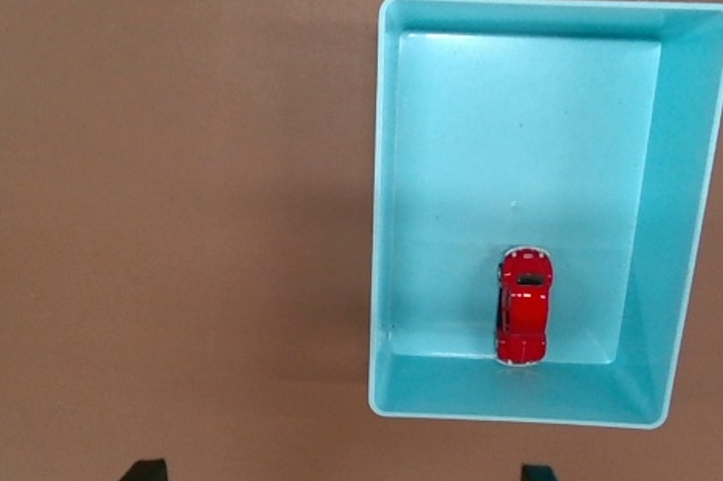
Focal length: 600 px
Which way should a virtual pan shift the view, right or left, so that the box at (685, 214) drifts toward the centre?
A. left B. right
B.

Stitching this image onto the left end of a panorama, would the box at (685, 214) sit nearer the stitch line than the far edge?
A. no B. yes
B.

